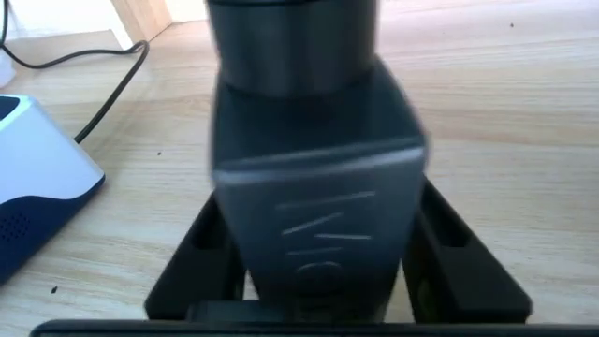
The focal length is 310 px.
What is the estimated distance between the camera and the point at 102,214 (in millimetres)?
183

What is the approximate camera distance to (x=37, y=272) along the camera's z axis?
0.524 ft

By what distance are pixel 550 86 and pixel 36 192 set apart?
31.8 cm

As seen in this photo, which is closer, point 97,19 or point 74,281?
point 74,281

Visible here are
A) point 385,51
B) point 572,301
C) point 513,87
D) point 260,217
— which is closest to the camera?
point 260,217

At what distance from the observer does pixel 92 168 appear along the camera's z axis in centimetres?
19.0

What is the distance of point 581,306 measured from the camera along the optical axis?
11.1 cm

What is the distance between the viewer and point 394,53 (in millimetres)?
275

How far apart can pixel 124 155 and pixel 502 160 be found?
24.5 centimetres

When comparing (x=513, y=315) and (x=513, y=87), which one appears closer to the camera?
(x=513, y=315)

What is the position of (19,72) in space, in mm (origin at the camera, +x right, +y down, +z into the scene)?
(-365, -127, 407)

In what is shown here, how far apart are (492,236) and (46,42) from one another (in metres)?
0.637

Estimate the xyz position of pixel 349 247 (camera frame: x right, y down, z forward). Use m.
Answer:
(0.011, 0.017, 0.067)

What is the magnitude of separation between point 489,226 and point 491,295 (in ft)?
0.284

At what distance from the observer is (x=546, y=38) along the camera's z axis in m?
0.251

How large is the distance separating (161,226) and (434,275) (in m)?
0.144

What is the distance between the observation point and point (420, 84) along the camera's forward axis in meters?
0.231

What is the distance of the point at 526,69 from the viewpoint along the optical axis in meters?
0.224

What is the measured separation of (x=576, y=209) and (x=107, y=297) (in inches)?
8.57

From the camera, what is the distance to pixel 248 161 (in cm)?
5.3

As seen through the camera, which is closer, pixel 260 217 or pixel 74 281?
pixel 260 217

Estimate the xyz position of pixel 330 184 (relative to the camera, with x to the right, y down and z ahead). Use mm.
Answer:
(6, 3, 54)

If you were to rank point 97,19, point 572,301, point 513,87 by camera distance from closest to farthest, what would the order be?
point 572,301 → point 513,87 → point 97,19
